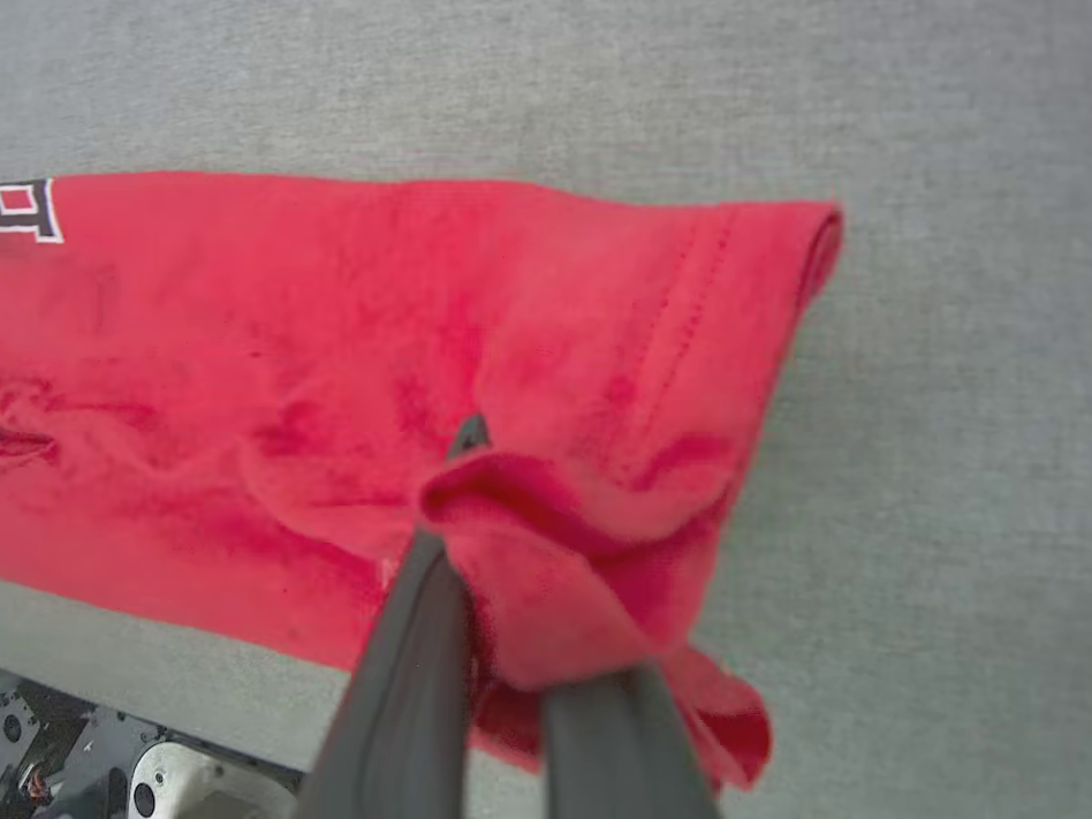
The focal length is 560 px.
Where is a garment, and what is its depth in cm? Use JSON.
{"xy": [189, 362], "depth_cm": 17.8}
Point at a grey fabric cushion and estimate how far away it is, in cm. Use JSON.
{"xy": [972, 609], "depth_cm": 12.3}
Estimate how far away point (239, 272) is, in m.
0.171
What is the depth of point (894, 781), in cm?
12.7
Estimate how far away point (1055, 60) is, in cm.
12.3
